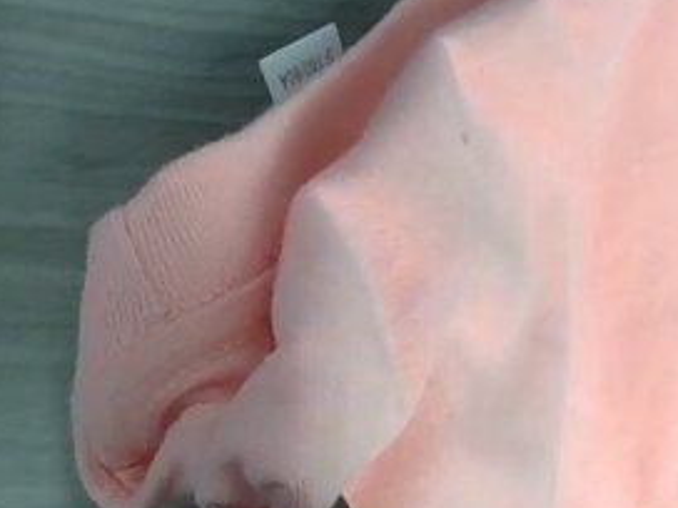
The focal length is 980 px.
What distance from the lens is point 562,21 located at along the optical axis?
210 millimetres

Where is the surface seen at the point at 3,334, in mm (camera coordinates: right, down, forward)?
(-75, 18, 215)

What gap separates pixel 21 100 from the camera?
0.695 ft

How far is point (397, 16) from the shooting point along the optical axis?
8.73 inches

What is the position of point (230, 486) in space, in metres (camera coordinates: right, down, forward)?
(-0.014, 0.029, 0.121)

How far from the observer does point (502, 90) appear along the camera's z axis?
0.651ft

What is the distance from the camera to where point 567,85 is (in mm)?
209

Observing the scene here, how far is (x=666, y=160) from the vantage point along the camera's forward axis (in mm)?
233

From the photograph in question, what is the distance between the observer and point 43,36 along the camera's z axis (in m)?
0.212

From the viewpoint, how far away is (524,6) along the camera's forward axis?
209 mm

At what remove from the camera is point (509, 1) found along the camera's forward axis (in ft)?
0.693
